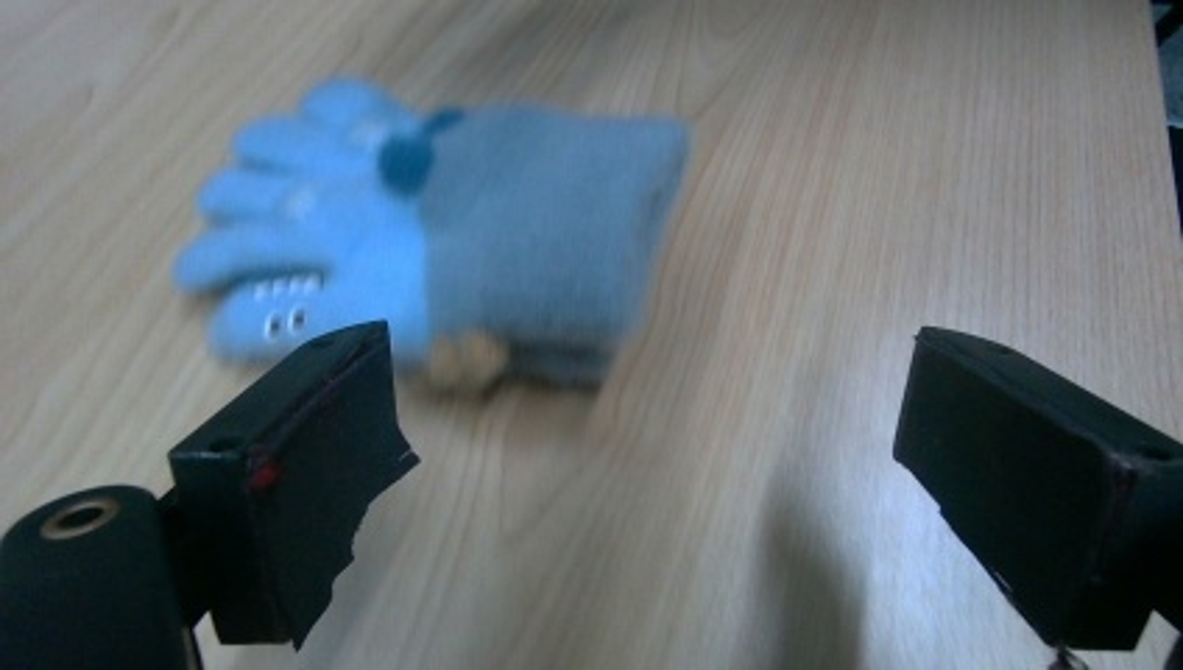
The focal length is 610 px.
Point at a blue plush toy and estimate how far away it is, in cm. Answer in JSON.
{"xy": [461, 224], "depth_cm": 13.2}
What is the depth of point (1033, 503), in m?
0.071
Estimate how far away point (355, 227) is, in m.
0.151
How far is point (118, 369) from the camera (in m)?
0.156
